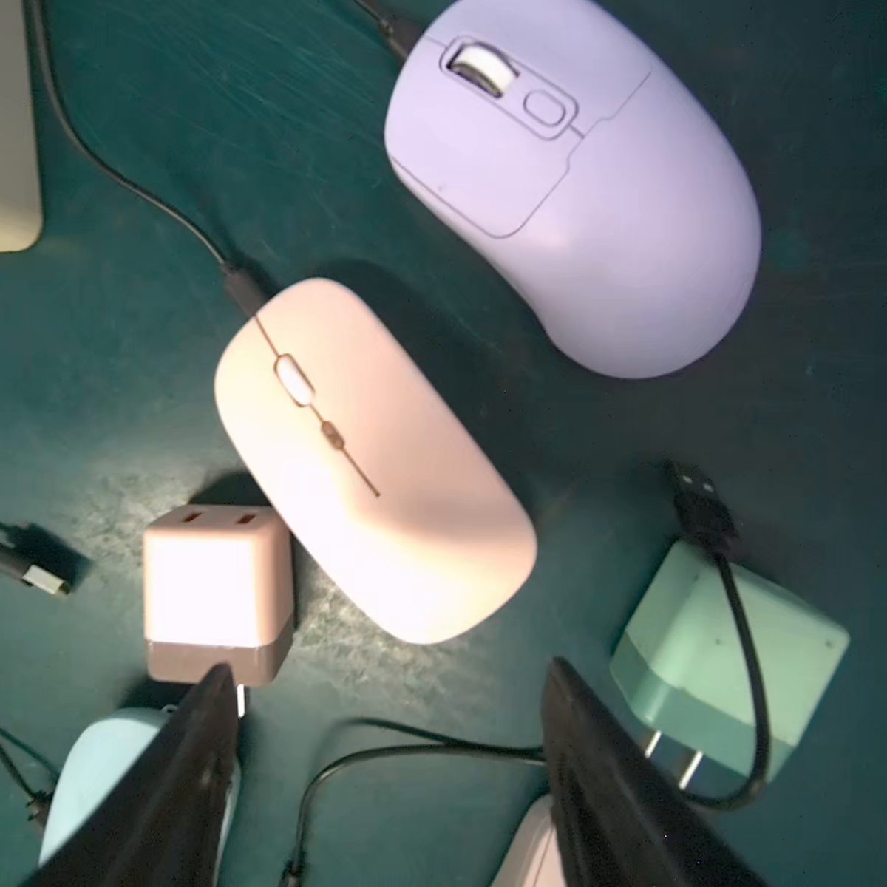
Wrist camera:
Q1. Which way, left or right, should the loose pink charger be dragged across the image to reach the flat pink mouse?
A1. right

Q2. Is the measured width of the flat pink mouse below 3.1in? Answer yes or no.
A2. Yes.

Q3. Which way does the flat pink mouse have to go in the picture to reach the loose pink charger? Up or down?
A3. down

